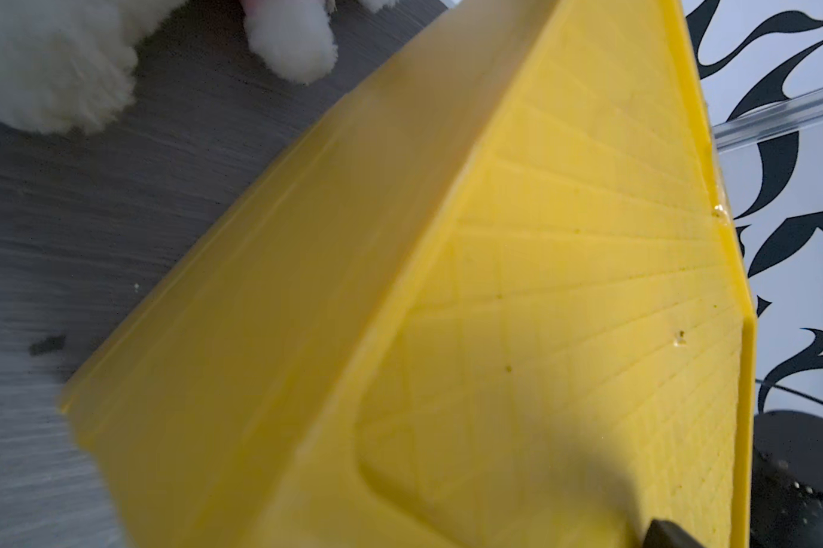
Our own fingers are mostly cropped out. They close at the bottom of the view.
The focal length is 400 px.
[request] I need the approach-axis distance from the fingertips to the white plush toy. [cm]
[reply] 9.9 centimetres
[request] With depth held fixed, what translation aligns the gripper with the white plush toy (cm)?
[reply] left 14.3 centimetres / up 10.5 centimetres
